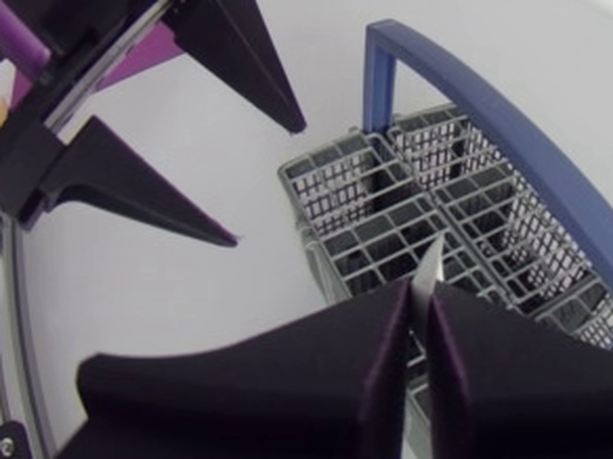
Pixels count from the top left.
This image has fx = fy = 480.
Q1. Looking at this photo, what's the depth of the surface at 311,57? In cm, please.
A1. 58.9

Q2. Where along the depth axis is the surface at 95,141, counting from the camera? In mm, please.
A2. 155

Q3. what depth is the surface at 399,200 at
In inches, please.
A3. 11.2

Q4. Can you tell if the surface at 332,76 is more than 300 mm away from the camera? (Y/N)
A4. Y

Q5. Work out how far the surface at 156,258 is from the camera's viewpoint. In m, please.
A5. 0.429

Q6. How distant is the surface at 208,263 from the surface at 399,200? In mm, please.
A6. 202

